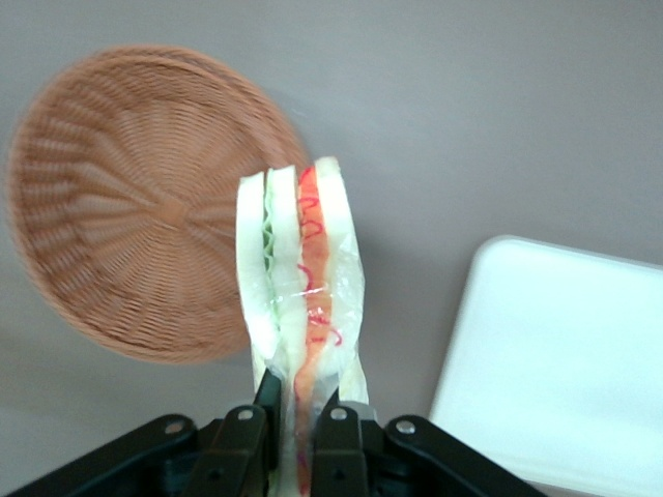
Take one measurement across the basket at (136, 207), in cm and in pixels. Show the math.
Real span: about 28.7 cm
Edges: (96, 340), (195, 53)
Span in pixels = sqrt((195 - 96)^2 + (340 - 53)^2) = 304 px
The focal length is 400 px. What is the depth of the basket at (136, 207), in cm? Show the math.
Depth = focal length * real span / span in pixels = 400 * 28.7 / 304 = 37.8 cm
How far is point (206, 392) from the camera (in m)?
0.461
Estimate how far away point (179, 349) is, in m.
0.402
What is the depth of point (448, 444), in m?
0.101
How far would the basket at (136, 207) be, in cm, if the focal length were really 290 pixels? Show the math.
Depth = focal length * real span / span in pixels = 290 * 28.7 / 304 = 27.4 cm
